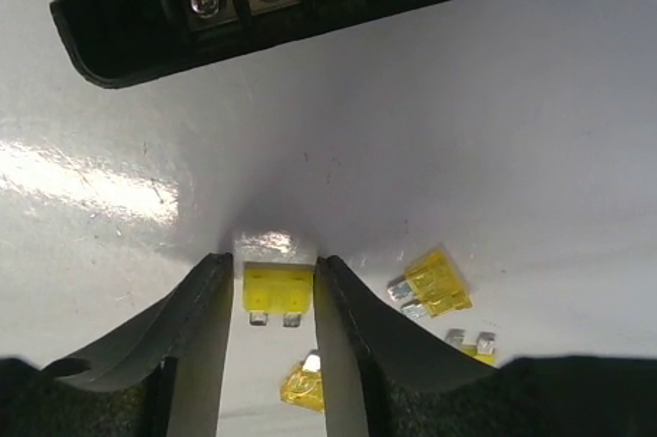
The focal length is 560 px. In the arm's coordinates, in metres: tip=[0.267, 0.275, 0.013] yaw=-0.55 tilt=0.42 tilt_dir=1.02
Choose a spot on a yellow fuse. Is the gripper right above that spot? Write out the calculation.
Yellow fuse: at (274, 288)
Where the gripper would land: (262, 266)
Gap right in the picture ≈ 0.003 m
Gap up in the picture ≈ -0.005 m
Picture right, in the arm's axes = (cos(yaw), sin(yaw)) = (cos(-0.55), sin(-0.55)) = (0.853, -0.523)
Picture up, in the arm's axes = (-sin(yaw), cos(yaw)) = (0.523, 0.853)
Move = gap right × picture right + gap up × picture up = 0.003 × (0.853, -0.523) + (-0.005) × (0.523, 0.853) = (0.000, -0.006) m
Target = tip + move = (0.267, 0.275) + (0.000, -0.006) = (0.267, 0.269) m
Length of the move = √(0.000² + (-0.006)²) = 0.006 m
Lined up (within 0.02 m)? 0.006 < 0.02, so yes
